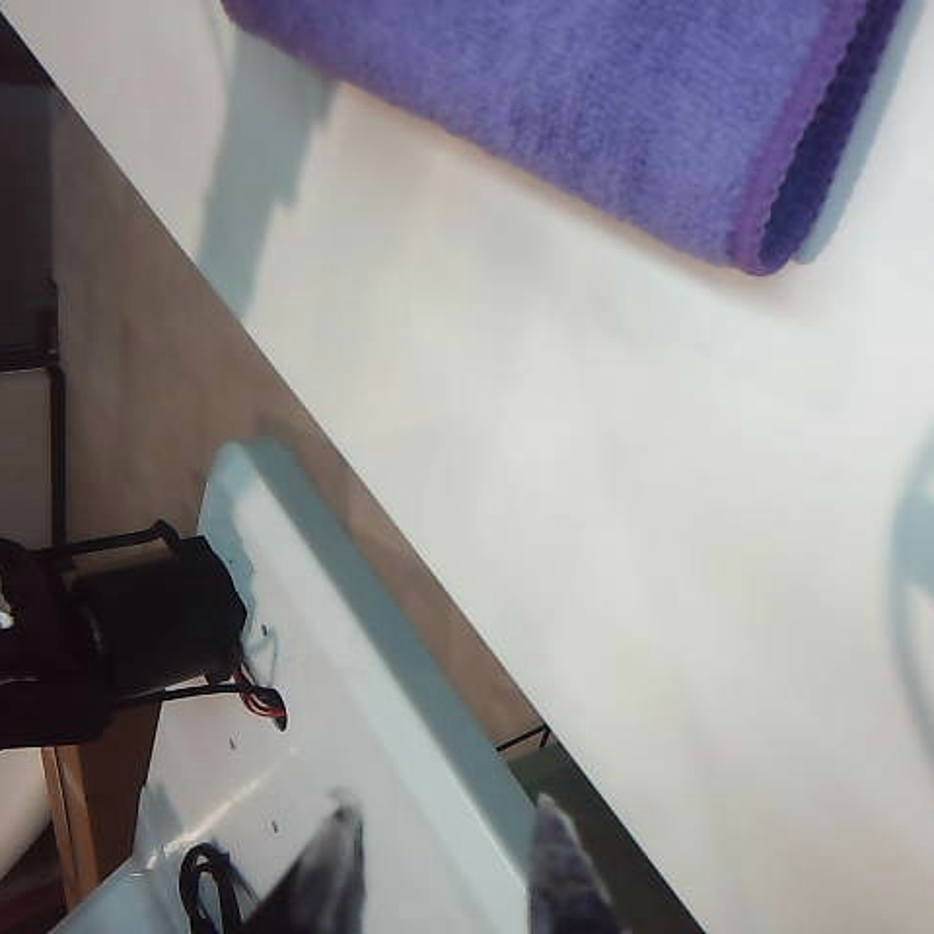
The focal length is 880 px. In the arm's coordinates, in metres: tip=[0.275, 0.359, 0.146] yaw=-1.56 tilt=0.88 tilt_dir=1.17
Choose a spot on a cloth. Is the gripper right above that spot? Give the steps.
Cloth: pixel (582, 86)
Spot straight below the gripper: (923, 584)
Error right in the picture ~ -0.065 m
Error up in the picture ~ 0.091 m
Picture right, in the arm's axes = (cos(yaw), sin(yaw)) = (cos(-1.56), sin(-1.56)) = (0.011, -1.000)
Picture up, in the arm's axes = (-sin(yaw), cos(yaw)) = (1.000, 0.011)
Move = error right * picture right + error up * picture up = -0.065 * (0.011, -1.000) + 0.091 * (1.000, 0.011) = (0.090, 0.066) m
Goal = tip + move = (0.275, 0.359) + (0.090, 0.066) = (0.365, 0.425) m
Distance to move = sqrt(0.090**2 + 0.066**2) = 0.112 m
Lined up (within 0.02 m)? 0.112 >= 0.02, so no
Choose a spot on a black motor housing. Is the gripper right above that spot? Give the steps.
Black motor housing: pixel (20, 652)
Spot straight below the gripper: (923, 584)
Error right in the picture ~ -0.291 m
Error up in the picture ~ -0.092 m
Picture right, in the arm's axes = (cos(yaw), sin(yaw)) = (cos(-1.56), sin(-1.56)) = (0.011, -1.000)
Picture up, in the arm's axes = (-sin(yaw), cos(yaw)) = (1.000, 0.011)
Move = error right * picture right + error up * picture up = -0.291 * (0.011, -1.000) + (-0.092) * (1.000, 0.011) = (-0.095, 0.290) m
Goal = tip + move = (0.275, 0.359) + (-0.095, 0.290) = (0.180, 0.649) m
Distance to move = sqrt((-0.095)**2 + 0.290**2) = 0.305 m
Lined up (within 0.02 m)? 0.305 >= 0.02, so no
